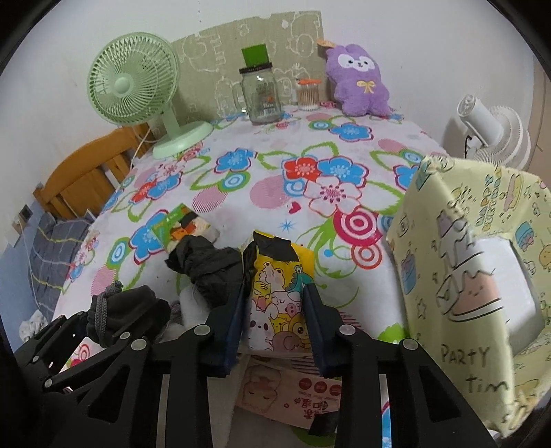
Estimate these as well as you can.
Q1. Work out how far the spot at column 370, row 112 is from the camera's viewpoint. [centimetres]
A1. 39.3 centimetres

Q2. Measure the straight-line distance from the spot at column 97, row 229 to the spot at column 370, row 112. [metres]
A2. 0.636 metres

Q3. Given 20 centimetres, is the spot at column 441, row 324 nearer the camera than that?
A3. yes

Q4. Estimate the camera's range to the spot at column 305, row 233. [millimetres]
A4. 212 millimetres

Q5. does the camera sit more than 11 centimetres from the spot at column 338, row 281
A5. yes

